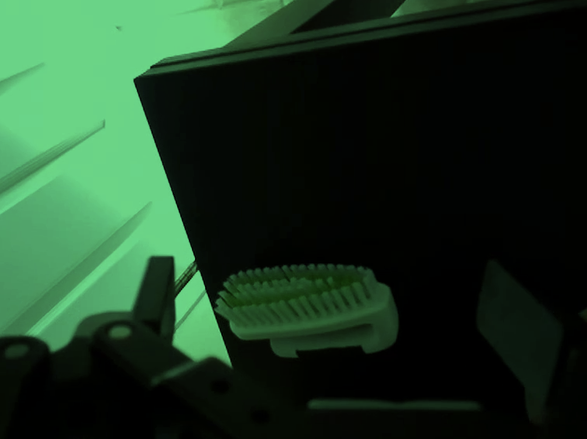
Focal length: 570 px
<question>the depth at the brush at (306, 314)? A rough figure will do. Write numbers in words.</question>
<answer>thirty-three centimetres</answer>
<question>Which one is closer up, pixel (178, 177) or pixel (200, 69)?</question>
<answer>pixel (200, 69)</answer>
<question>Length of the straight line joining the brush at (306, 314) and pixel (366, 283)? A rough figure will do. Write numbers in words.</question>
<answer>four centimetres</answer>
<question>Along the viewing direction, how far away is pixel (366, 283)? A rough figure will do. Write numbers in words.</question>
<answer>thirty-one centimetres</answer>
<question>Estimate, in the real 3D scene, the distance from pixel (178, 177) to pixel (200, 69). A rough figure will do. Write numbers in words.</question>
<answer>seven centimetres</answer>
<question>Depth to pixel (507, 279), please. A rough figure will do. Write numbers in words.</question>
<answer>fifteen centimetres</answer>
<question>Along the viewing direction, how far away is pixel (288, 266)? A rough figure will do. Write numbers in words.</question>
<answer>thirty-five centimetres</answer>
